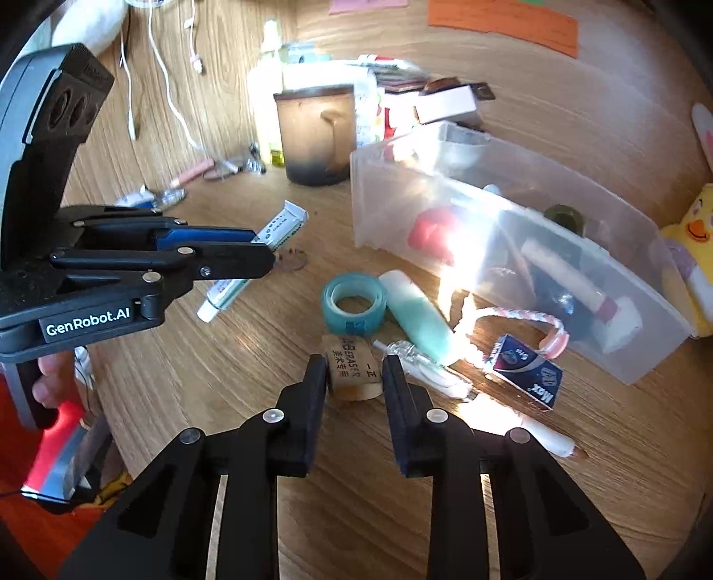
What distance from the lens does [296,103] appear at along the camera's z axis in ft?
0.715

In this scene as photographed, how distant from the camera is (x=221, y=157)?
0.388m

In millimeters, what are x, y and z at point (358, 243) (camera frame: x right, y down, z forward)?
(7, -41, 216)

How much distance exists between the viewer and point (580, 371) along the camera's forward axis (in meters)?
0.129

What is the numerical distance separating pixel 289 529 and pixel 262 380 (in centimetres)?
8.2

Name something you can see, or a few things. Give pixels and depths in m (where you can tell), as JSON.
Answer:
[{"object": "teal tape roll", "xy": [354, 308]}, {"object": "brown eraser", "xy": [352, 364], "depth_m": 0.124}]

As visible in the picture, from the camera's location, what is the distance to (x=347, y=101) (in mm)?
230

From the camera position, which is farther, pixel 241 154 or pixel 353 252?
pixel 241 154

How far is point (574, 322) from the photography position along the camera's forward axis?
0.130m

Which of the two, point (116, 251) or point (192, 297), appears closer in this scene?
point (116, 251)

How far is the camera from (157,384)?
0.137 m

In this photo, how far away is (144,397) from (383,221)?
0.202 m

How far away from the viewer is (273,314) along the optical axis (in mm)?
175

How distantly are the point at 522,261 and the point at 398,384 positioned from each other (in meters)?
0.103

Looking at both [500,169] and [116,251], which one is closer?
[116,251]

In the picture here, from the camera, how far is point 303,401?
87mm

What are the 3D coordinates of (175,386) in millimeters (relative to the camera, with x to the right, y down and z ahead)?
(-108, 55, 138)

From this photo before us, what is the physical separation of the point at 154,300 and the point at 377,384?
96 millimetres
